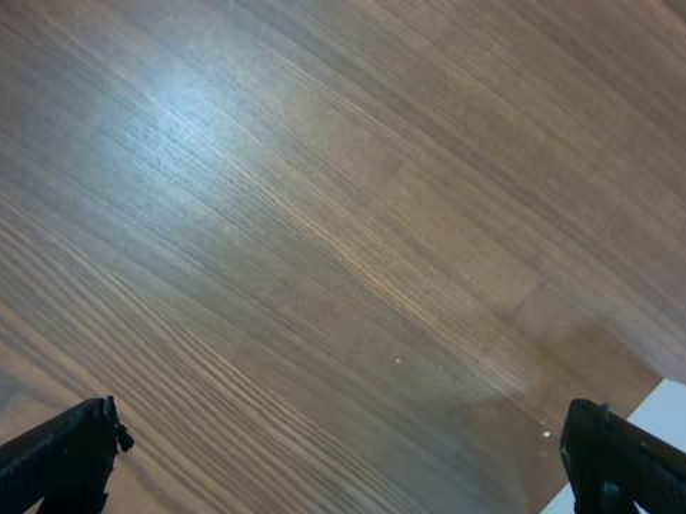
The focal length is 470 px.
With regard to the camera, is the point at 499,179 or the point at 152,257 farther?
the point at 499,179

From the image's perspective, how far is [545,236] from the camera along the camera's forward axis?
418 mm

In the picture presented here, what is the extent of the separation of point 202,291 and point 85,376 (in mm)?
114

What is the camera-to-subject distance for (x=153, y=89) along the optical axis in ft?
1.23

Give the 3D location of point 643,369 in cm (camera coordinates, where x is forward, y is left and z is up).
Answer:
(43.0, -28.1, -10.5)

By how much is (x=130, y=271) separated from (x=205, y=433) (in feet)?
0.48

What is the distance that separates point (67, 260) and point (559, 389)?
0.43 m

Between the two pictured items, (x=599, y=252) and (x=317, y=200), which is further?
(x=599, y=252)

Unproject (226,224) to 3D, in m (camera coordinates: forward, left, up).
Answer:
(0.382, 0.096, 0.027)

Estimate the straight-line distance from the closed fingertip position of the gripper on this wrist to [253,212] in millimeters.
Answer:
308

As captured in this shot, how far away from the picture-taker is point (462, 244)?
408 mm

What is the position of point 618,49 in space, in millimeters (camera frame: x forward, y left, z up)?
(429, -257, 194)

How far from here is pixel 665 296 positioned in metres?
0.43

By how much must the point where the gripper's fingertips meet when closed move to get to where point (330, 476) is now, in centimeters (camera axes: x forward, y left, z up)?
(29.7, 0.9, -15.2)

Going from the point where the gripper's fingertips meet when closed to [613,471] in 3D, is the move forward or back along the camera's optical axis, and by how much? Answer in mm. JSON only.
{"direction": "back", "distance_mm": 17}

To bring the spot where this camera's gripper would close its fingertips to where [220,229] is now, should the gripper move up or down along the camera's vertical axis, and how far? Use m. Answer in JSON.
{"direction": "up", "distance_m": 0.057}

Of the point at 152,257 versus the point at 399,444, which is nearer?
the point at 152,257

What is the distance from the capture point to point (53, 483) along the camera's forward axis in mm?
76

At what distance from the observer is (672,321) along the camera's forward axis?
1.424 feet

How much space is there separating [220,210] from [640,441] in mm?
349

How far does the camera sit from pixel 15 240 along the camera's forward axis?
362 millimetres

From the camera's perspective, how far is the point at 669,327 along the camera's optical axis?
1.423 feet

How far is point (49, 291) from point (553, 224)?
43.1cm

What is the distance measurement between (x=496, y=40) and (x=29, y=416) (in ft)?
1.66

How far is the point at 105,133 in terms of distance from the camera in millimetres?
371
